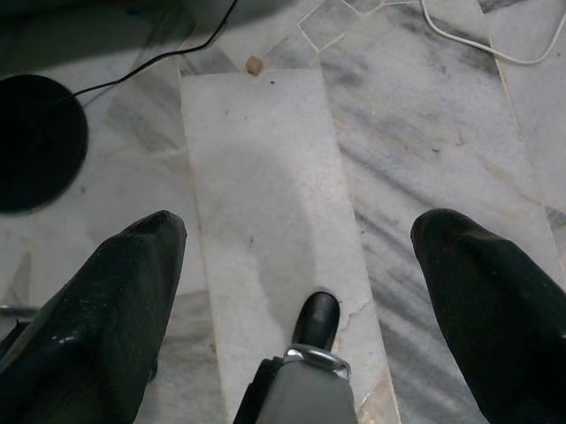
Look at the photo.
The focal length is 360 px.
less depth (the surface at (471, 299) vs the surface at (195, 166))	The surface at (471, 299)
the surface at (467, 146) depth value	25.5 inches
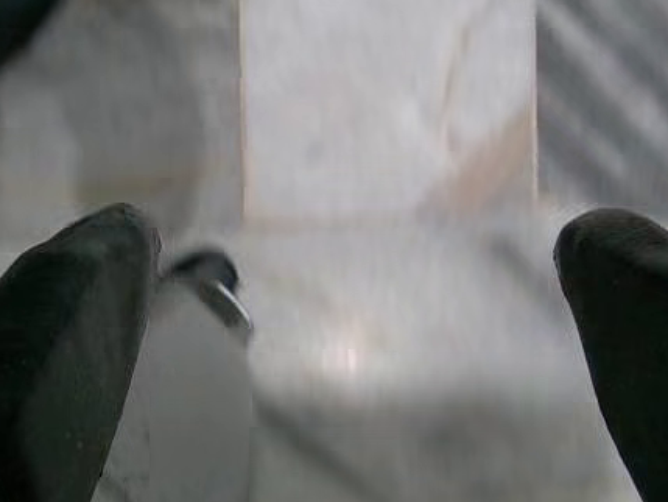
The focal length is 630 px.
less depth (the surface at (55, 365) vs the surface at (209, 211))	The surface at (55, 365)
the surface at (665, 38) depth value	25.1 inches
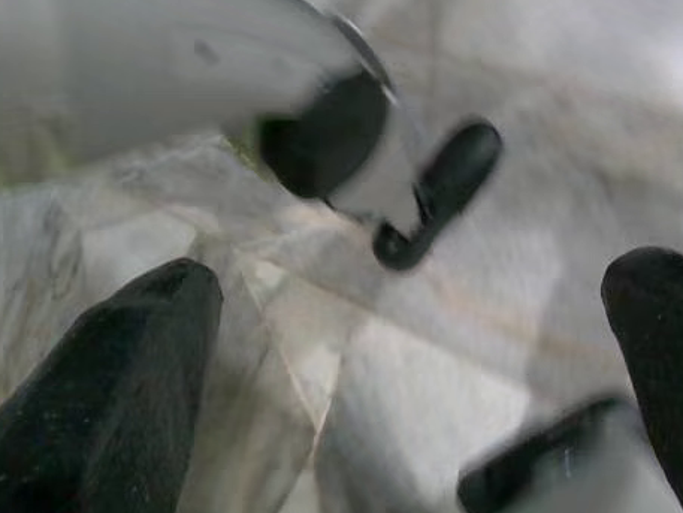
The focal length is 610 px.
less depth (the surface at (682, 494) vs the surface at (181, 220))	The surface at (682, 494)
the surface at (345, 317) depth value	27.9 inches
